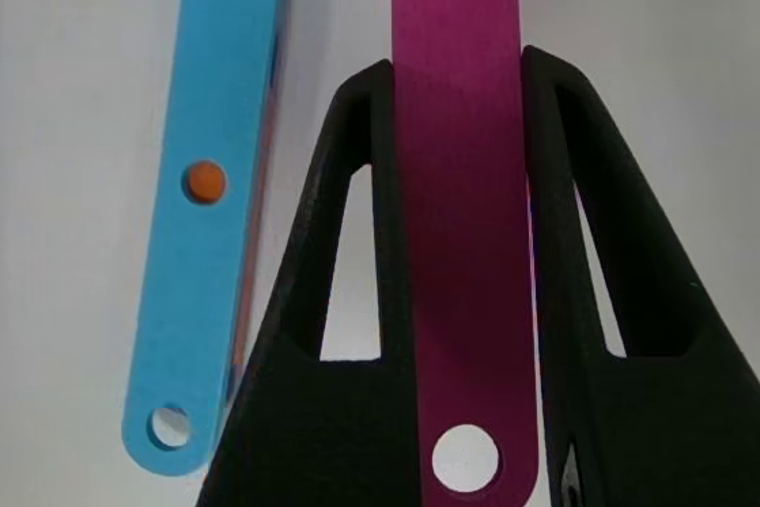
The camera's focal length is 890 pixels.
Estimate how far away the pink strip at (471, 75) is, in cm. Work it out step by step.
Real size ≈ 1.8 cm
Edge pixels: (394, 80), (519, 73)
Size in pixels = √((519 − 394)² + (80 − 73)²) = 125 px
Depth = focal length × real size / size in pixels = 890 × 1.8 / 125 = 12.8 cm
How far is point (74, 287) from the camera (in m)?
0.20
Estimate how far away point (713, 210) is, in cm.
17.7
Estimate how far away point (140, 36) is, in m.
0.20
